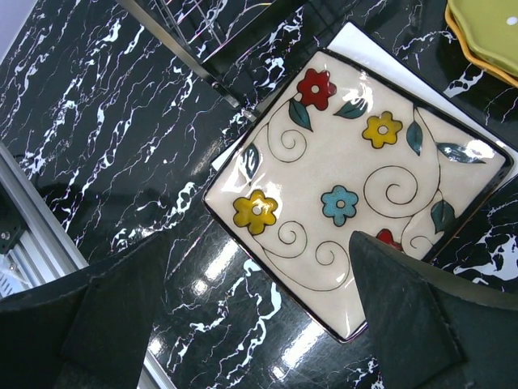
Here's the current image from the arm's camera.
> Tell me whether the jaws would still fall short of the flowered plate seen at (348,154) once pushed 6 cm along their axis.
yes
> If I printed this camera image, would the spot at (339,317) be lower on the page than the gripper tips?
yes
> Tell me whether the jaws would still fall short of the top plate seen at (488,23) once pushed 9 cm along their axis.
yes
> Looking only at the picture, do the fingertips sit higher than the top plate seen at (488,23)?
no
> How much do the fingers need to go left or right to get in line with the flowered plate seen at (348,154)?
right by 8.5 cm
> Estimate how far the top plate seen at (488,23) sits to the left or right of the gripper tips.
right by 20.2 cm
